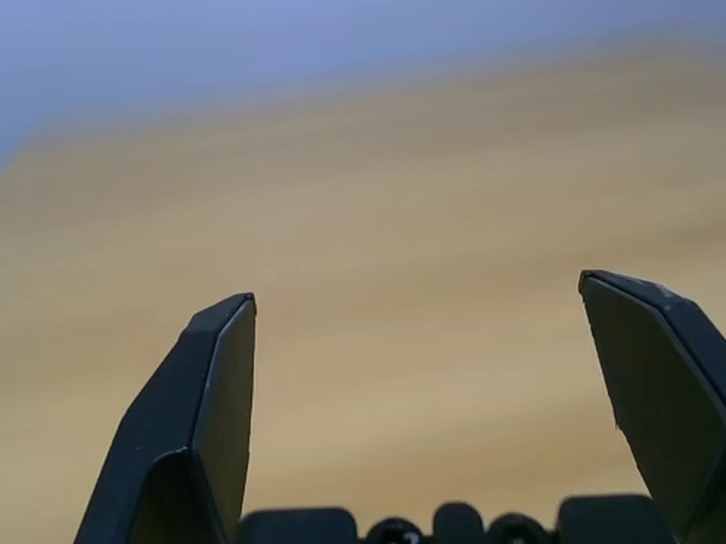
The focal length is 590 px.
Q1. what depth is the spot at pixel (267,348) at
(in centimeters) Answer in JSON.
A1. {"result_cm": 35.4}

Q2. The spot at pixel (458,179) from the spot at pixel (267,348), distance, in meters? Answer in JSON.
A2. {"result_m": 0.251}

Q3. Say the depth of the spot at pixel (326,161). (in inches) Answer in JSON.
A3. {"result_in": 22.3}

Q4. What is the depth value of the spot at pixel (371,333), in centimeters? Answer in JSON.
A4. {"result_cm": 35.8}

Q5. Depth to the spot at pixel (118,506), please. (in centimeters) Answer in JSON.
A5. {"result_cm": 6.9}

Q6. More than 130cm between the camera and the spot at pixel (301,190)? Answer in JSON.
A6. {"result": false}

